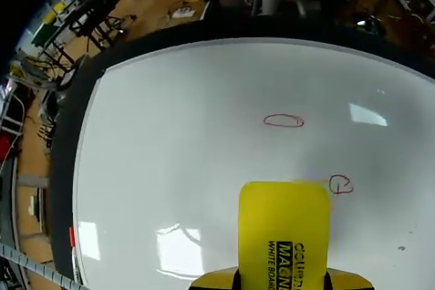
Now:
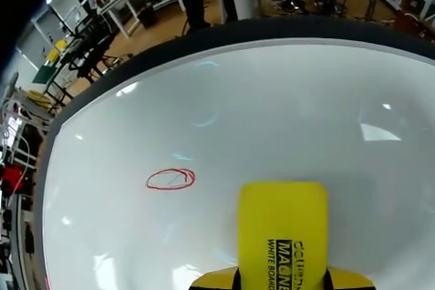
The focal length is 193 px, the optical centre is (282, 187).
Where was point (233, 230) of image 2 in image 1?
[326, 153]
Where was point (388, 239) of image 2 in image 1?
[395, 169]
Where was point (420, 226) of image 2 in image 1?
[409, 168]
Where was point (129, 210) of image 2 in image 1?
[244, 137]
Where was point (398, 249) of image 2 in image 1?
[399, 176]
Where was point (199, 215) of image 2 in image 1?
[306, 143]
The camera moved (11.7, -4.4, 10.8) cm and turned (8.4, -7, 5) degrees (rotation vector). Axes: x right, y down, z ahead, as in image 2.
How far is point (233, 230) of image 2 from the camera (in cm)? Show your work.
Match in image 1: (326, 153)
Lens distortion: small
Corrected for the turn = (326, 153) rotated by (-8.4, 7, -5) degrees = (349, 176)
Parallax in x = 349 - 233 = 116 px
Pixels from centre = 349 - 282 = 67 px
Depth = (focal length * move right - pixels from centre * move ahead) / parallax = (193 * 11.7 - 67 * 10.8) / 116 = (2258.1 - 723.6) / 116 = 1534.5 / 116 = 13.2 cm
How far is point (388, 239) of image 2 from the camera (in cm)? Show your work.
Match in image 1: (395, 169)
Lens distortion: too large to triangulate
Estimated depth: about 12.1 cm
